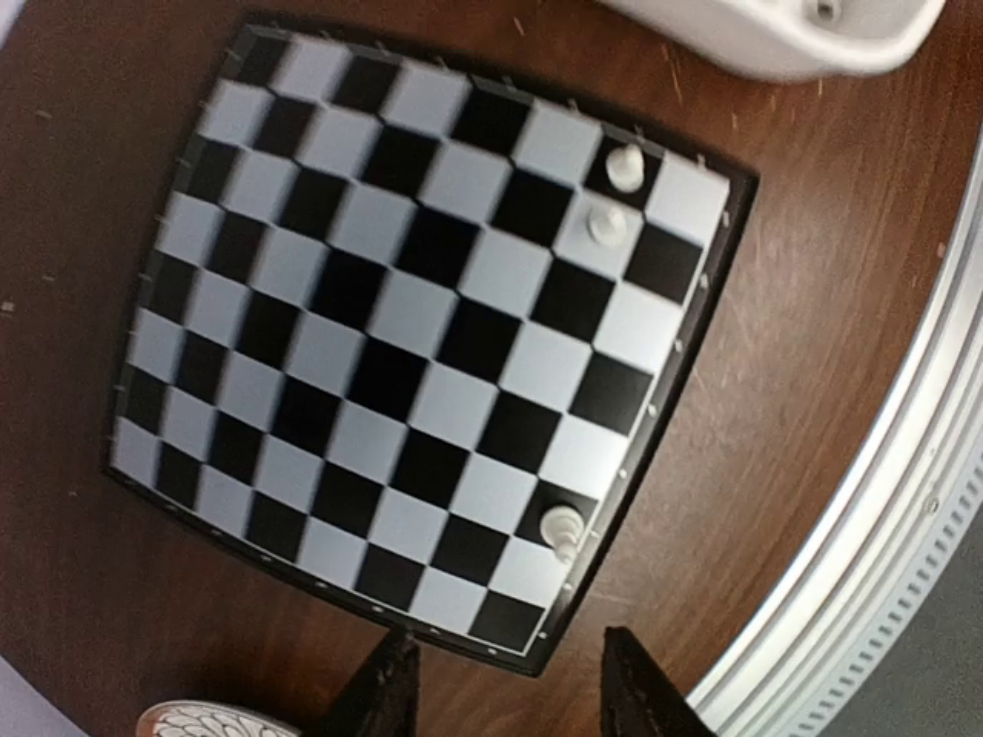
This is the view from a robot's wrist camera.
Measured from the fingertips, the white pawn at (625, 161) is 196 millimetres away.
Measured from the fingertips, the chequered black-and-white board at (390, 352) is 157 millimetres away.
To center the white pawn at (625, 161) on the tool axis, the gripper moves 50 millimetres right and 90 millimetres up.
